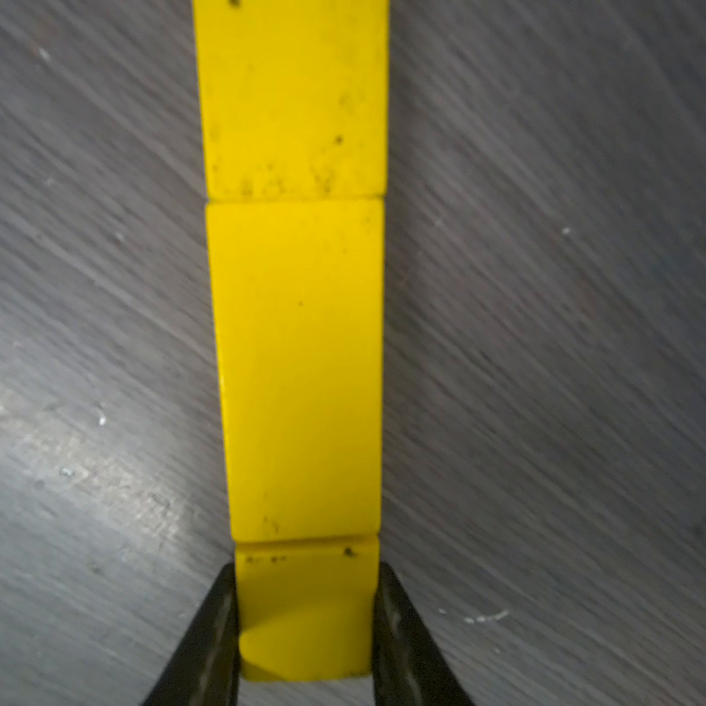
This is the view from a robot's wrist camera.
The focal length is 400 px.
[request] The mid yellow block at (291,57): how far above or below the gripper axis, as the wrist camera sees it?
[reply] Offset is 99 mm up.
[request] How far apart sideways are the gripper tips and the small yellow block at (306,584), and in what direction?
[reply] 2 mm to the left, more or less.
[request] The mid yellow block at (291,57) — how far ahead of the fingertips along the approach axis?
[reply] Roughly 12 mm ahead of the tips.
